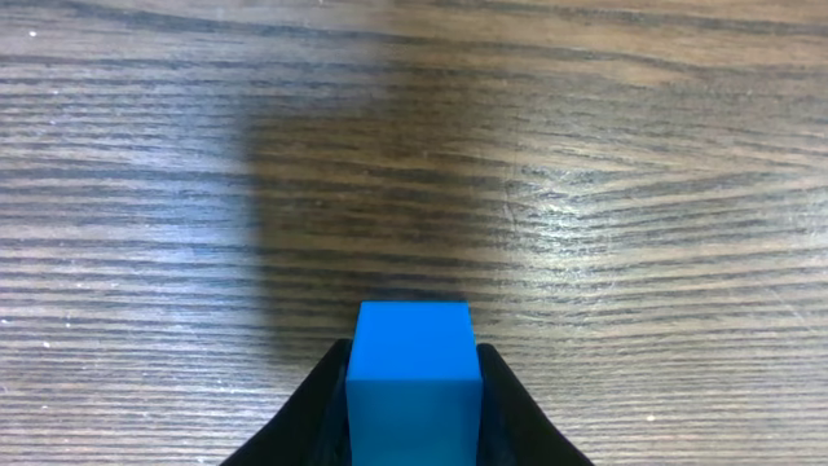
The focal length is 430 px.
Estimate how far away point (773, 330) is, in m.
0.106
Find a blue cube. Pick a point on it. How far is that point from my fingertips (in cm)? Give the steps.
Where the fingertips would meet: at (413, 367), depth ~ 9.9 cm
Blue cube: at (415, 381), depth ~ 7.6 cm
Ahead = object depth - fingertip depth = 7.6 - 9.9 = -2.3 cm
Right of the fingertips ~ 0.0 cm
Down from the fingertips ~ -0.5 cm
Straight-line distance = sqrt(ahead**2 + right**2 + down**2) = sqrt((-2.3)**2 + 0.0**2 + (-0.5)**2) = 2.4 cm
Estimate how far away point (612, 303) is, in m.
0.102
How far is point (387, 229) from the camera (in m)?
0.094
